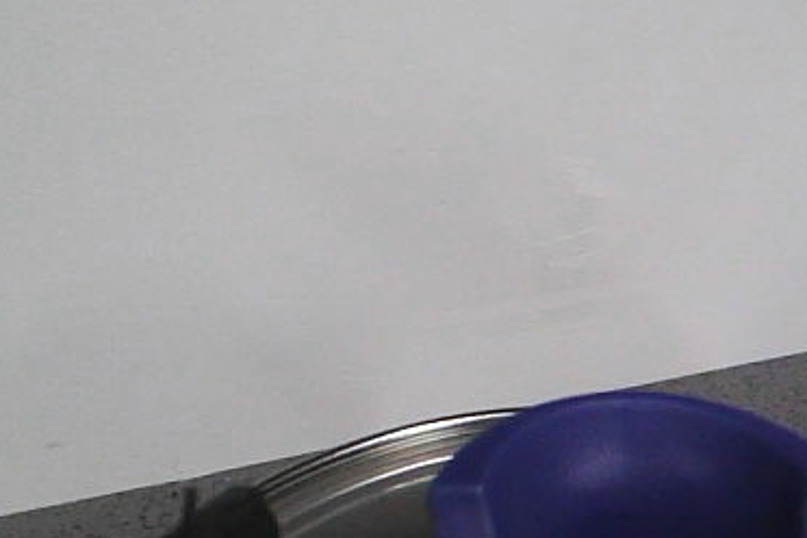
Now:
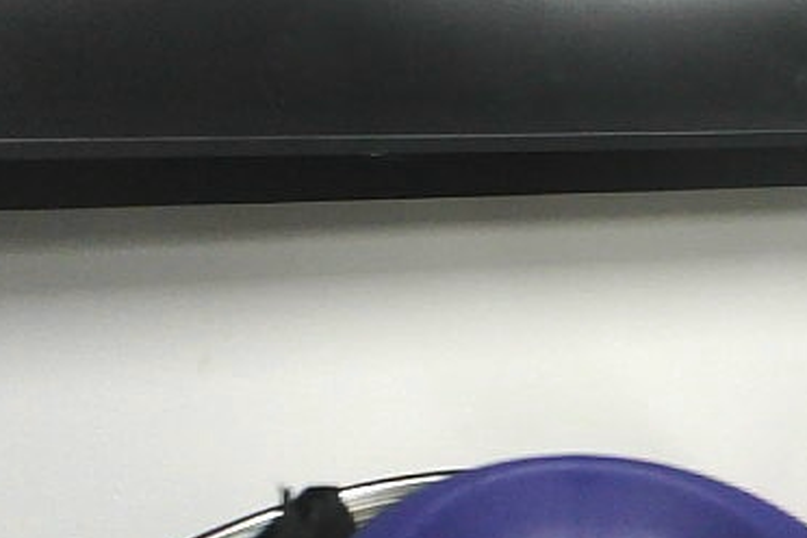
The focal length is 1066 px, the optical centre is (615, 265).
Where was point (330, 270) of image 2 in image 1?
out of view
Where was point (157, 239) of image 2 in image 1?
out of view
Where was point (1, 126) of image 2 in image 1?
out of view
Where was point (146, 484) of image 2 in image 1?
out of view
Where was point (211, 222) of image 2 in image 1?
out of view
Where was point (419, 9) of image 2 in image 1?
out of view
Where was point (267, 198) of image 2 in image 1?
out of view
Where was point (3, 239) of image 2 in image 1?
out of view
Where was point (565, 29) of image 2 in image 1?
out of view
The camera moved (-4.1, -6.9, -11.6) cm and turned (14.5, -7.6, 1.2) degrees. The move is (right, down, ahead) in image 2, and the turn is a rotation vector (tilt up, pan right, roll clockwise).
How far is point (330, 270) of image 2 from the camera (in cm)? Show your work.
In image 1: out of view, so can't triangulate
Depth by eye ~ 42.0 cm
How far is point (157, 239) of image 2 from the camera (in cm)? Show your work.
In image 1: out of view, so can't triangulate
Depth by eye ~ 39.6 cm
